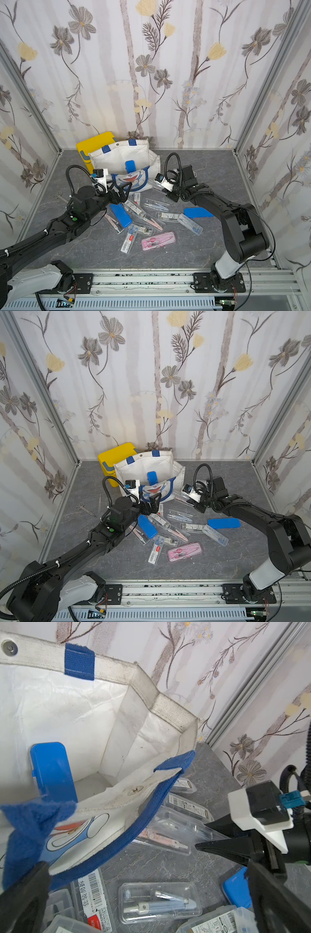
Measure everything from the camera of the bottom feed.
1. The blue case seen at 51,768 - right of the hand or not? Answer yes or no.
no
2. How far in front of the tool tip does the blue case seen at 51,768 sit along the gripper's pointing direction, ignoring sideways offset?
18.3cm
